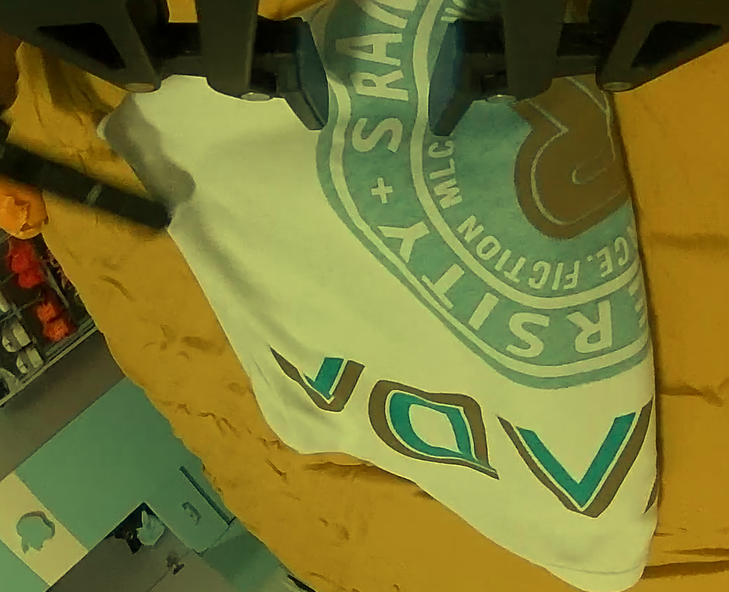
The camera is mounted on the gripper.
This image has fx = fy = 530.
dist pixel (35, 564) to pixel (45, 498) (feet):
0.8
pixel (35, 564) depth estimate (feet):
4.4
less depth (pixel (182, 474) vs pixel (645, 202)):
pixel (645, 202)
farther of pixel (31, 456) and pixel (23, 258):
pixel (23, 258)
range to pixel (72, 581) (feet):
5.9
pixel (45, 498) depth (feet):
4.6
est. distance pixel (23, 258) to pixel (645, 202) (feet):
6.5
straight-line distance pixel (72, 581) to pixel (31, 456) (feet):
2.9
